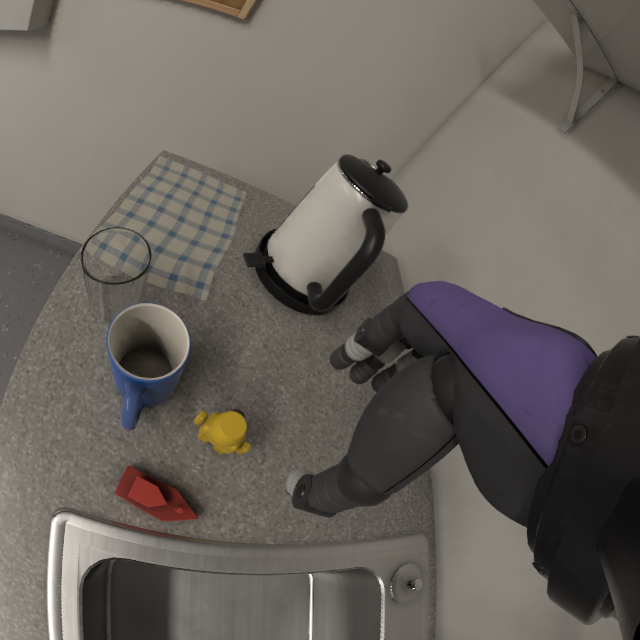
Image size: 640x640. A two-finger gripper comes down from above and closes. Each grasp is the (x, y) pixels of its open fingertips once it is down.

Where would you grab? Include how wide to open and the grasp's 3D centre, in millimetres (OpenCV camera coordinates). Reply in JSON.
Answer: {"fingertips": [[105, 374], [192, 359]], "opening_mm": 90, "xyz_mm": [-161, 45, 257]}

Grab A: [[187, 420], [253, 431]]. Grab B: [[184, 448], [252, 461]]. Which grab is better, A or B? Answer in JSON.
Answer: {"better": "A", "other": "slips"}

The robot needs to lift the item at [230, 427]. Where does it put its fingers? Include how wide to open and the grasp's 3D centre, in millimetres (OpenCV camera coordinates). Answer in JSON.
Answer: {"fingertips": [[222, 459], [226, 404]], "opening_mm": 57, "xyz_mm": [-94, 109, 276]}

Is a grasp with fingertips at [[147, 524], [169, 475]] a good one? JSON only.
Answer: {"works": true}

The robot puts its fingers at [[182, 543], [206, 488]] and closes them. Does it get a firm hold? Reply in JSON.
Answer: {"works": false, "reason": "off_balance"}

